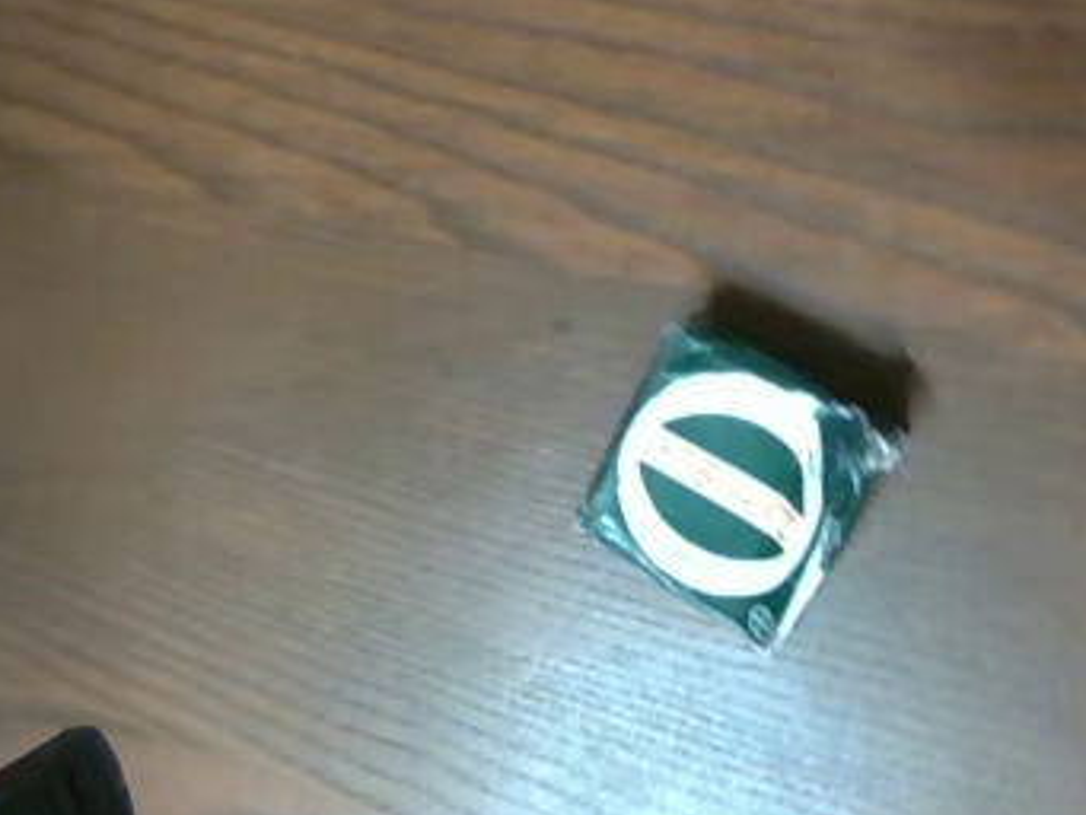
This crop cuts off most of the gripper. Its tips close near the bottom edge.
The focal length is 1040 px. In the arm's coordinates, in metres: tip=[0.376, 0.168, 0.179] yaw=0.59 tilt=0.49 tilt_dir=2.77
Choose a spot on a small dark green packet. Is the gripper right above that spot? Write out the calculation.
Small dark green packet: pixel (746, 460)
Going straight down, the gripper lands at: (818, 536)
Offset right in the picture ~ -0.018 m
Offset up in the picture ~ 0.017 m
Picture right, in the arm's axes = (cos(yaw), sin(yaw)) = (cos(0.59), sin(0.59)) = (0.831, 0.556)
Picture up, in the arm's axes = (-sin(yaw), cos(yaw)) = (-0.556, 0.831)
Move = offset right * picture right + offset up * picture up = -0.018 * (0.831, 0.556) + 0.017 * (-0.556, 0.831) = (-0.024, 0.004) m
New position = tip + move = (0.376, 0.168) + (-0.024, 0.004) = (0.352, 0.172) m
Distance to move = sqrt((-0.024)**2 + 0.004**2) = 0.024 m
Lined up (within 0.02 m)? 0.024 >= 0.02, so no
